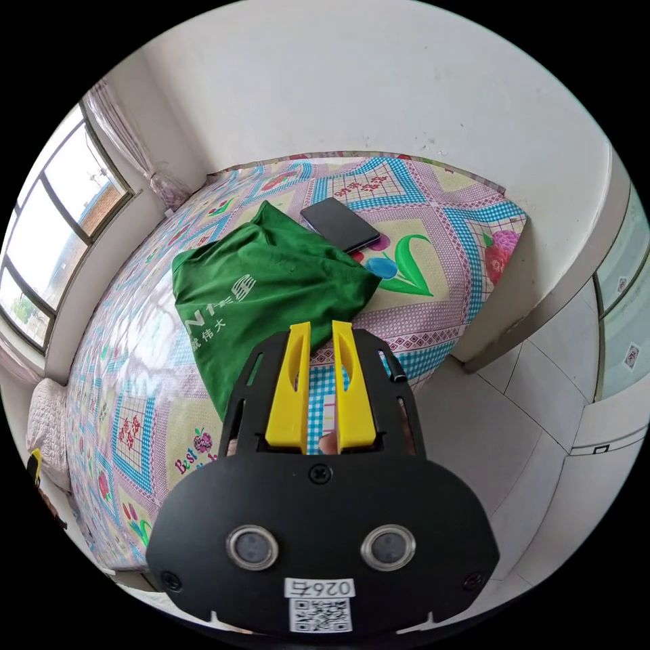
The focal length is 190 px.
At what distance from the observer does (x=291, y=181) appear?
0.449 m

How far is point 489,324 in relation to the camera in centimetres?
46.1

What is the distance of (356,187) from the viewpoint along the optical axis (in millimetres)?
339

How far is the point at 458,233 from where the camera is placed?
0.791 feet

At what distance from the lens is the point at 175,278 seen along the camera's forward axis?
0.311 meters

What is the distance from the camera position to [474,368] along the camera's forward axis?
670 mm

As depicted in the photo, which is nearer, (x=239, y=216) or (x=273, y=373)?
(x=273, y=373)

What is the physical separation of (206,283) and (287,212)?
0.703ft

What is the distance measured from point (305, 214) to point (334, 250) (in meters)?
0.148

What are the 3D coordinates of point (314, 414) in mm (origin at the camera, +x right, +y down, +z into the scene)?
(-13, 88, 187)

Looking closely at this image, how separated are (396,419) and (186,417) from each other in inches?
11.13

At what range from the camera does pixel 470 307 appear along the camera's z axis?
23.0 centimetres

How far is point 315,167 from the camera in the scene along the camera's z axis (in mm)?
460

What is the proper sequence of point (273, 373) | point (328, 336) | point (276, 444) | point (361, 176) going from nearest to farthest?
point (276, 444) → point (273, 373) → point (328, 336) → point (361, 176)

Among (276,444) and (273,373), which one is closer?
(276,444)

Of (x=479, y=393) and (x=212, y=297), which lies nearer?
(x=212, y=297)

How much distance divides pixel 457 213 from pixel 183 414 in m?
0.550

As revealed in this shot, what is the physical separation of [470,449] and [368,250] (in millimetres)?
904

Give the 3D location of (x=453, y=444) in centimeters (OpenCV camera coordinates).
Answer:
(54.1, 49.2, 61.8)

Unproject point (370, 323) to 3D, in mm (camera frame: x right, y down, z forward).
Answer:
(48, -5, 209)

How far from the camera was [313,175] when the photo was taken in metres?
0.434

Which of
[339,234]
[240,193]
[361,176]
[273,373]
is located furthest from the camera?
[240,193]

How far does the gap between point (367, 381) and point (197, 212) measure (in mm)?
998
